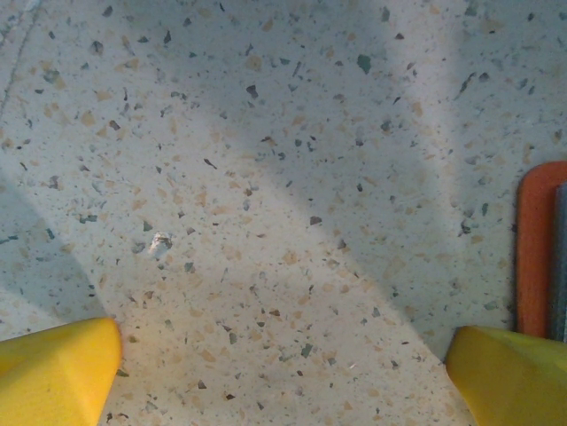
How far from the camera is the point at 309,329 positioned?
0.092m

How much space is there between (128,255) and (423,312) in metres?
0.080

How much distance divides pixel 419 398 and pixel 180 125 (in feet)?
0.314

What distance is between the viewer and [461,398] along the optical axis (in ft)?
0.298

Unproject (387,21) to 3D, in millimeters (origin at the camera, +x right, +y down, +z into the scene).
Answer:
(25, -45, 81)

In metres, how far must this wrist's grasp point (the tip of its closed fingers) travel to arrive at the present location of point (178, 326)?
0.030

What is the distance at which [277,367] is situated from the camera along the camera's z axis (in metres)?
0.093

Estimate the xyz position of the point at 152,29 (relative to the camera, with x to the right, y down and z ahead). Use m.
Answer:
(-0.033, -0.046, 0.085)

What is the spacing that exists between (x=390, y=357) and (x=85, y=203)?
9.1 centimetres

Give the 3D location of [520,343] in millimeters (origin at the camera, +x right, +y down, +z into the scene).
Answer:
(53, 29, 76)

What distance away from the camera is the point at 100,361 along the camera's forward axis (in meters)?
0.085

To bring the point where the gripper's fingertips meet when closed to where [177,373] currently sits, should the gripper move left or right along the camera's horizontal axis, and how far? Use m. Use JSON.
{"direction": "left", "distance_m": 0.031}

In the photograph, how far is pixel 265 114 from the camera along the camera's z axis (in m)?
0.086

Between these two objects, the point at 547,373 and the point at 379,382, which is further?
the point at 379,382

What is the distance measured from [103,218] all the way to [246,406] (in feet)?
0.212

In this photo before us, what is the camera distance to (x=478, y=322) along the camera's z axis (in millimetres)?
88

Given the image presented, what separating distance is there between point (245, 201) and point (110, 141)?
0.039 metres

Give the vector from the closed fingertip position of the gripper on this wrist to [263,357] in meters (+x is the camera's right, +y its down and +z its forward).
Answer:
(-0.007, 0.005, 0.000)

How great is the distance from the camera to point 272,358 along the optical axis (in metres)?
0.093

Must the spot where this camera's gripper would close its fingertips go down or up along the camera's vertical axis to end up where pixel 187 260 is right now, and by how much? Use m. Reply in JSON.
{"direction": "up", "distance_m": 0.022}

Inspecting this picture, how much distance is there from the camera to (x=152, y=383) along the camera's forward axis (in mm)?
97

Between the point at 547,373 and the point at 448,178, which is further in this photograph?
the point at 448,178

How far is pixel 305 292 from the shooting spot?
0.297 feet

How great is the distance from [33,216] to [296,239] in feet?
0.236

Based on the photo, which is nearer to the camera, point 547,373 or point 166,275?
point 547,373
